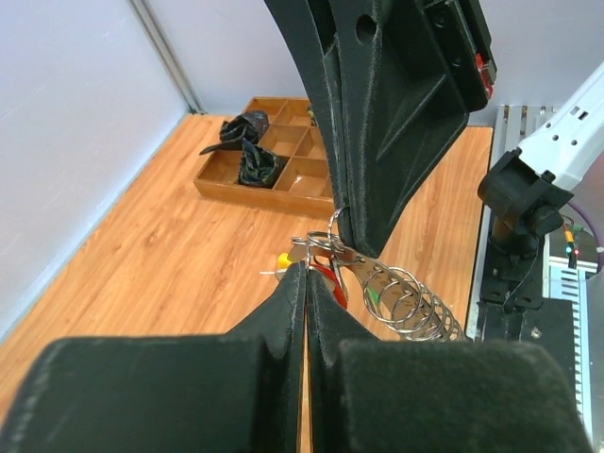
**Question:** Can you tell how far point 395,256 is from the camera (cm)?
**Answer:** Maybe 55.2 centimetres.

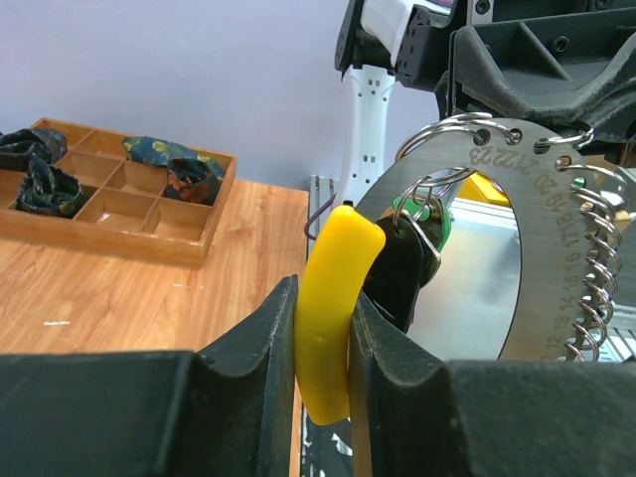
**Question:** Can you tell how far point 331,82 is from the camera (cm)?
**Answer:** Maybe 70.9 centimetres.

